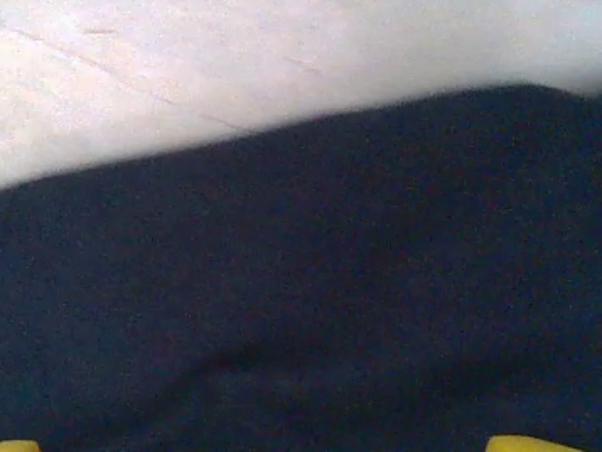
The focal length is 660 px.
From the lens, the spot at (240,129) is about 12.5 cm away.
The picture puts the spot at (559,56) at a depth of 11.4 cm.
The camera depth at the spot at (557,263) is 12.1 cm.
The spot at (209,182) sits 12.8 cm from the camera.
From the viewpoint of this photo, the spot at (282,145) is 12.4 cm away.
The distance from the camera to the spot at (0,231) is 13.6 cm.
